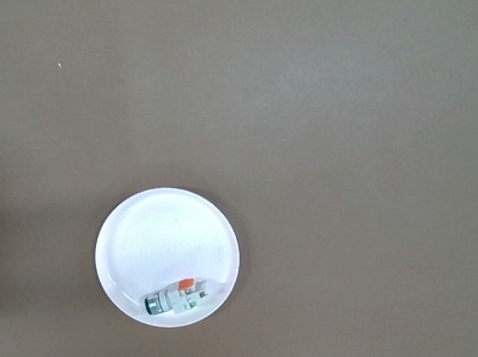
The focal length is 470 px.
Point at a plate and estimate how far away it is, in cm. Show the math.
Location: (166, 237)
Opposite edges: (95, 258), (239, 258)
Span in pixels = 239 - 95 = 144 px
Real span ≈ 18.5 cm
Depth = focal length · real span / span in pixels = 470 · 18.5 / 144 = 60.4 cm
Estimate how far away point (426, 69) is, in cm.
56.8
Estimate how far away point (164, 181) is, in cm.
60.4
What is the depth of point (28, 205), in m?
0.616
